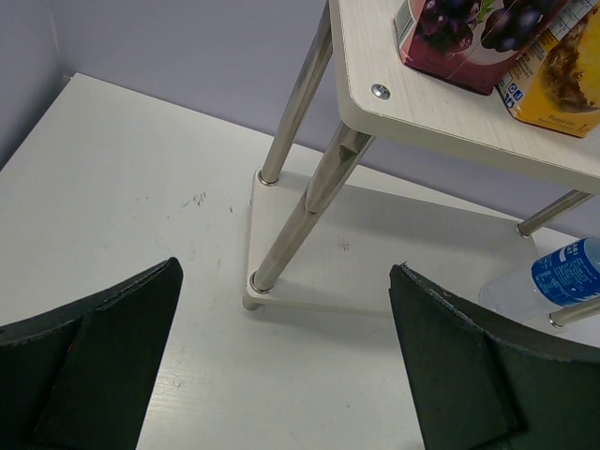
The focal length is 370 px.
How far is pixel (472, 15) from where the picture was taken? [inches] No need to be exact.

8 in

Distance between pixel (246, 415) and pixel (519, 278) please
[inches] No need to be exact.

15 in

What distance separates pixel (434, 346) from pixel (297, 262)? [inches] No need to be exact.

14 in

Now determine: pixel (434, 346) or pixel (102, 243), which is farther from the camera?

pixel (102, 243)

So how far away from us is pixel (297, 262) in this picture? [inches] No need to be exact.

18 in

